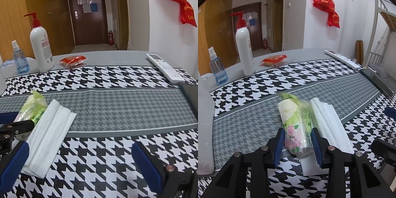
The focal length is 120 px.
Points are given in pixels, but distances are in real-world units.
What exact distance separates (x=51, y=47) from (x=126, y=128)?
1915 mm

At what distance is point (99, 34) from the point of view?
134.35 inches

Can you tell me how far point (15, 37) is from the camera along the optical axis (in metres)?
1.11

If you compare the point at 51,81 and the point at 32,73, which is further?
the point at 32,73

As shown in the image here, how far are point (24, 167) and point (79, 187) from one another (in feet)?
0.24

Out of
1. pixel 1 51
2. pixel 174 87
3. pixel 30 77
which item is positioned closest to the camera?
pixel 174 87

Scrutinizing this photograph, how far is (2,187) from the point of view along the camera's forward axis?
43 mm

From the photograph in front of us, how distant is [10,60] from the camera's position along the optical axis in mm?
1255

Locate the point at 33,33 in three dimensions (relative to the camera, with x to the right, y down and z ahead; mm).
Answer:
(-178, -191, 280)

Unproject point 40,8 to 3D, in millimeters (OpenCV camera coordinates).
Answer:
(-734, -1294, 1233)

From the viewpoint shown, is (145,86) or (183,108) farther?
(145,86)

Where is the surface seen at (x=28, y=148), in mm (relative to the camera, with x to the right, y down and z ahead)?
(-65, 46, 94)

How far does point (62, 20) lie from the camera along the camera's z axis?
2.28 metres

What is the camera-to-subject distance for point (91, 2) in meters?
2.78

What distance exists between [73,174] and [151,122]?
0.457 feet

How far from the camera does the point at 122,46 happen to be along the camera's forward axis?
8.571 feet

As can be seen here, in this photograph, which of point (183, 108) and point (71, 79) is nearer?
point (183, 108)

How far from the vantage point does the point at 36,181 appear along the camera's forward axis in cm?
11.1

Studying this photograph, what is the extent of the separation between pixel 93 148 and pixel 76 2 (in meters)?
3.91

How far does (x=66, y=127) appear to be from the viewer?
0.581 ft

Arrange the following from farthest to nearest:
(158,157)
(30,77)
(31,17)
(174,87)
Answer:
(31,17) → (30,77) → (174,87) → (158,157)

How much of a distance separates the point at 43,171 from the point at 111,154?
8.9 cm

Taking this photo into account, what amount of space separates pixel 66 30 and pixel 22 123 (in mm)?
3087
